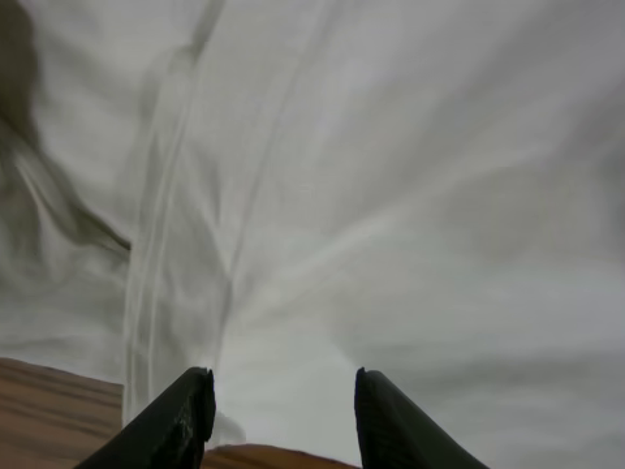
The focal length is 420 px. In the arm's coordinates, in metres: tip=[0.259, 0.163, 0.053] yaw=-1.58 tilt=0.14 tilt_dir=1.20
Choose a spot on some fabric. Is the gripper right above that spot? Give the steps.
Fabric: pixel (387, 177)
Where the gripper would land: (308, 262)
Offset right in the image ≈ 0.026 m
Offset up in the image ≈ 0.033 m
Image right, in the arm's axes = (cos(yaw), sin(yaw)) = (cos(-1.58), sin(-1.58)) = (-0.009, -1.000)
Image up, in the arm's axes = (-sin(yaw), cos(yaw)) = (1.000, -0.009)
Move = offset right · image right + offset up · image up = 0.026 · (-0.009, -1.000) + 0.033 · (1.000, -0.009) = (0.033, -0.026) m
New position = tip + move = (0.259, 0.163) + (0.033, -0.026) = (0.292, 0.137) m
Distance to move = √(0.033² + (-0.026)²) = 0.042 m
Lined up (within 0.02 m)? 0.042 ≥ 0.02, so no
